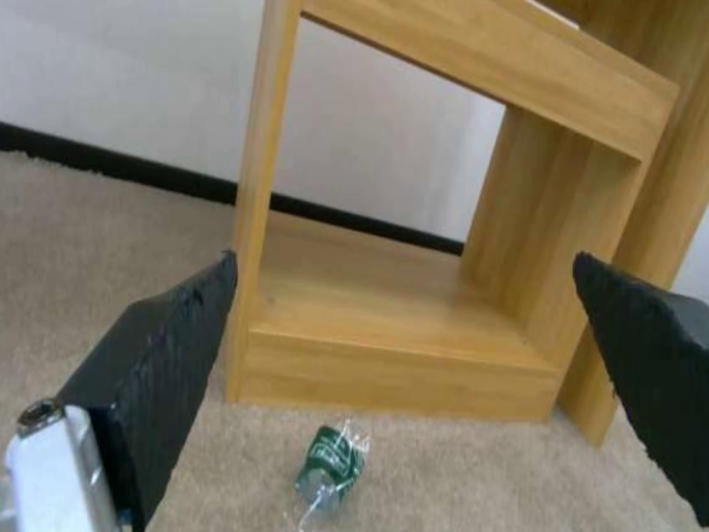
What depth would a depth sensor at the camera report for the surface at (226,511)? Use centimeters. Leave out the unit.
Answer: 45.8
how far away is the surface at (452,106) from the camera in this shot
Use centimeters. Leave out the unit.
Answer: 117.3
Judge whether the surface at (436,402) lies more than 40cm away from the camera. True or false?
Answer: True.
